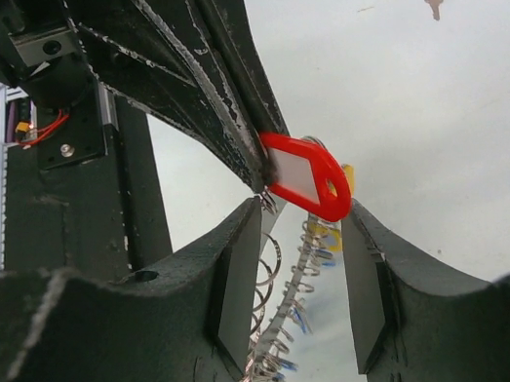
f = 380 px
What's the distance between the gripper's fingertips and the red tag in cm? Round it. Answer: 5 cm
